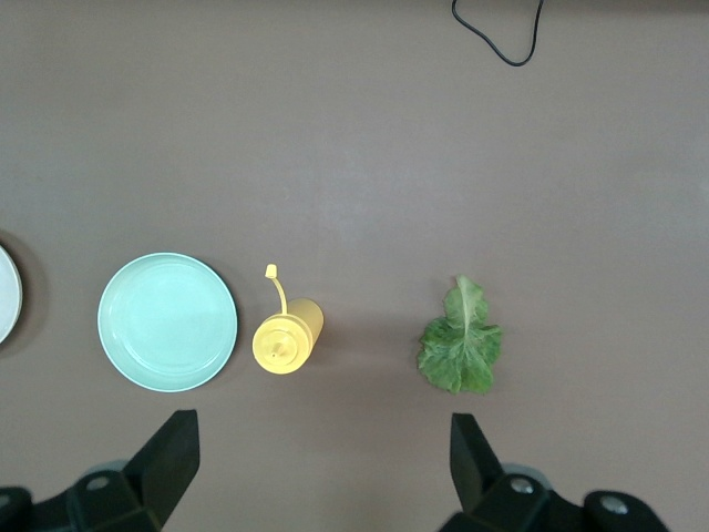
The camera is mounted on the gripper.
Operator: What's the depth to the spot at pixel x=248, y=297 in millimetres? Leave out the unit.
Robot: 623
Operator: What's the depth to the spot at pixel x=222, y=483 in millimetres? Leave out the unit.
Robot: 639
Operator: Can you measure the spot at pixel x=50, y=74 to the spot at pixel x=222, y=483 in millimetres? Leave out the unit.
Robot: 646
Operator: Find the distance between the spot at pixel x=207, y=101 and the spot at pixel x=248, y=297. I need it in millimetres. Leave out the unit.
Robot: 286
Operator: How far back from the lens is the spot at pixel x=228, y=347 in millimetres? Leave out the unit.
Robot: 606
